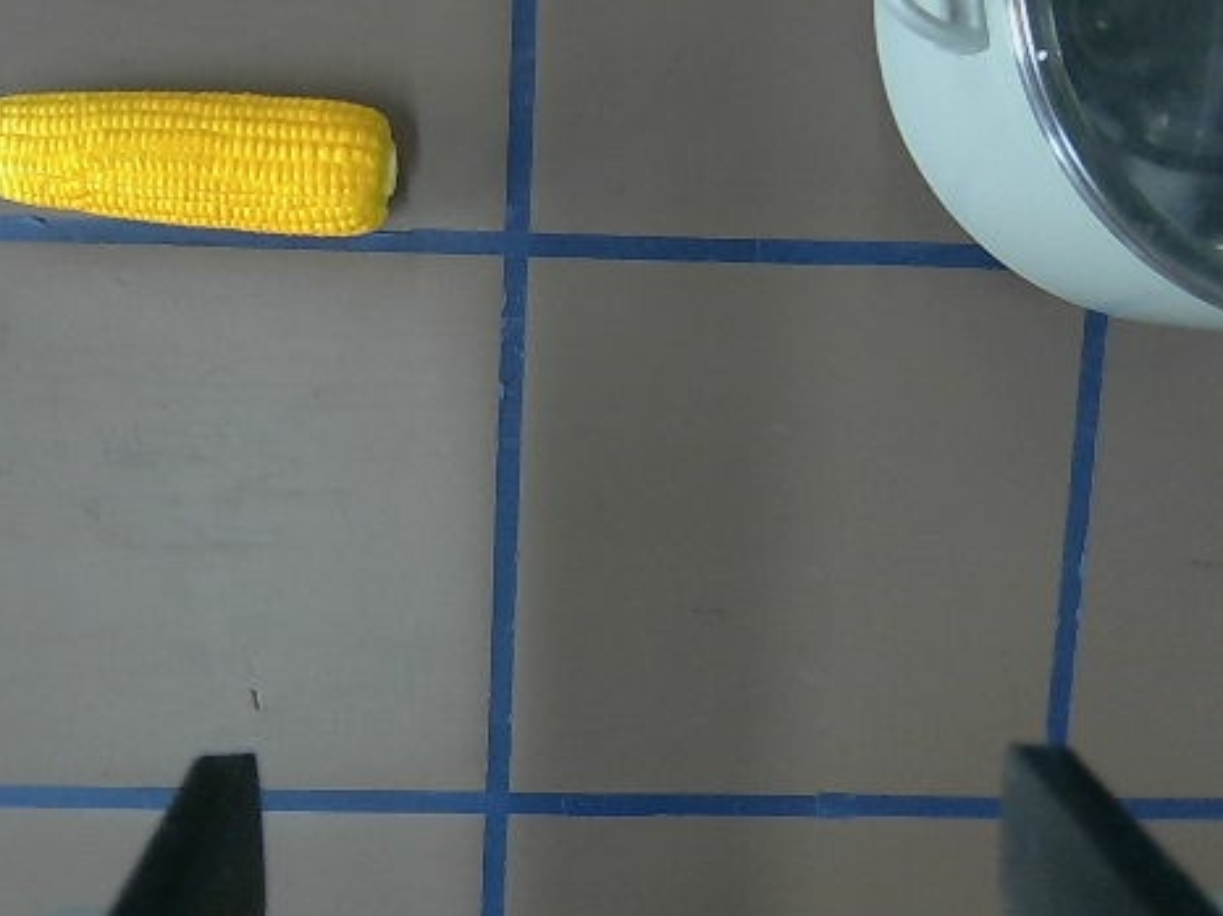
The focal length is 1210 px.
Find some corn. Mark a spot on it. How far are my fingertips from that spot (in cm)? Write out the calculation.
Where the fingertips would meet: pixel (620, 776), depth ~ 16.0 cm
Corn: pixel (190, 158), depth ~ 43.7 cm
Forward = object depth - fingertip depth = 43.7 - 16.0 = 27.7 cm
Right of the fingertips ~ -13.5 cm
Down from the fingertips ~ -12.2 cm
Total distance = sqrt(forward**2 + right**2 + down**2) = sqrt(27.7**2 + (-13.5)**2 + (-12.2)**2) = 33.1 cm
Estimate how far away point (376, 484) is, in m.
0.499
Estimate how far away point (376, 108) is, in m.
0.482
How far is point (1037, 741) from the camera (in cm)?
52.0
